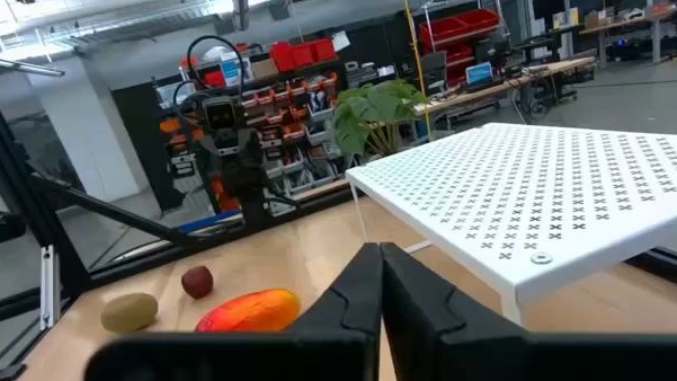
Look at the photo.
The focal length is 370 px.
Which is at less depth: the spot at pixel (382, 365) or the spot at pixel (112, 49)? the spot at pixel (382, 365)
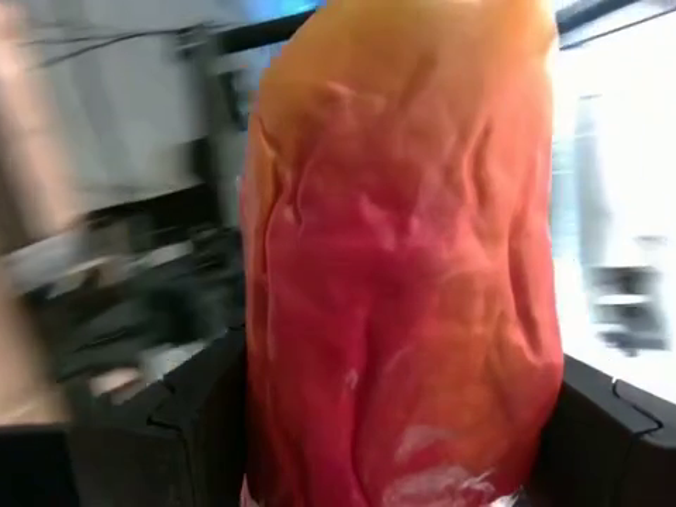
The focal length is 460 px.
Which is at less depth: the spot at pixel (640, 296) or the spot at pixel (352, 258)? the spot at pixel (352, 258)
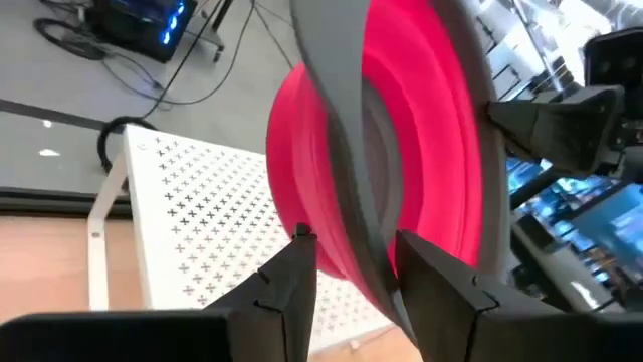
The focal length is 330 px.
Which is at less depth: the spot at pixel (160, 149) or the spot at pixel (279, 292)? the spot at pixel (279, 292)
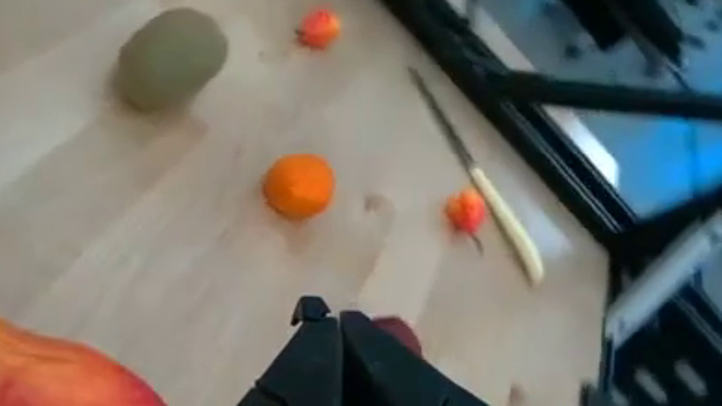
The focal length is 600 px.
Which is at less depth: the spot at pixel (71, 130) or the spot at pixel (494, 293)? the spot at pixel (71, 130)
